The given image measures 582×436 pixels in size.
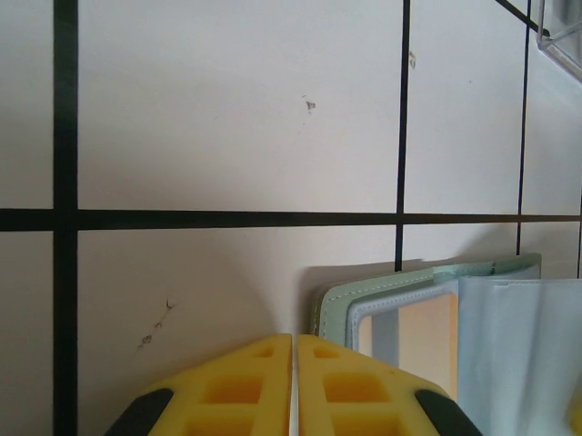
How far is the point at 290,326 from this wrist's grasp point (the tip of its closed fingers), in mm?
7

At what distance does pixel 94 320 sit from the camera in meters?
0.070

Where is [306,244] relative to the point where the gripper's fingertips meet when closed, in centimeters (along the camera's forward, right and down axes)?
(0.7, 0.4, -2.7)

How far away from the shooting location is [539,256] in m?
0.196

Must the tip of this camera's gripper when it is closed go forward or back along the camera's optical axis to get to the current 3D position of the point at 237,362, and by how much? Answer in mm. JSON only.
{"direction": "back", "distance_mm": 20}

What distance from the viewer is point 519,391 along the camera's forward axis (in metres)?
0.154

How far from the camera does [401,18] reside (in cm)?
12.1

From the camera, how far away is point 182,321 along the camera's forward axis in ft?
0.265

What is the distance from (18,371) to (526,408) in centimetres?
18.4

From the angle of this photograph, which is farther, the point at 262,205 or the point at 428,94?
the point at 428,94

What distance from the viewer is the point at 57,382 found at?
2.64 inches

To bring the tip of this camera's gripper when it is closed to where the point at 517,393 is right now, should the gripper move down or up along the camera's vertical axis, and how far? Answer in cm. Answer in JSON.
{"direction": "down", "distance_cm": 4.1}

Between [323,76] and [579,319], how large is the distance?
13.9cm

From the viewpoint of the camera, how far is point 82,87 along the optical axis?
6.7cm

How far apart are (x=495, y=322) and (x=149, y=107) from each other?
15.1 cm

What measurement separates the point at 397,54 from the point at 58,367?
12.8 centimetres

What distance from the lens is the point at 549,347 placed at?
151 millimetres

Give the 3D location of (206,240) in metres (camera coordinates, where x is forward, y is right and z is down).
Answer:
(0.083, -0.019, 0.005)

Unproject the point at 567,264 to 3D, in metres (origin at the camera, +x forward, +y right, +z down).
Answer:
(0.232, 0.182, 0.029)

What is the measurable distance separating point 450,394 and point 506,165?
11.0 centimetres

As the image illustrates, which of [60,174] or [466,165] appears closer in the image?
[60,174]

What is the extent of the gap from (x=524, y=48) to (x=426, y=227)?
121 mm

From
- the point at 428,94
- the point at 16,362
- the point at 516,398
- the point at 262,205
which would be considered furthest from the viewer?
the point at 516,398

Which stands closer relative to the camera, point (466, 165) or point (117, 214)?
point (117, 214)

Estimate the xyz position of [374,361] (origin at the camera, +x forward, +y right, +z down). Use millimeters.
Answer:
(74, 18, 29)

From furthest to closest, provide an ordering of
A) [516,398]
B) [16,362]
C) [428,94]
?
[516,398] > [428,94] > [16,362]

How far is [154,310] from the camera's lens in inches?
3.03
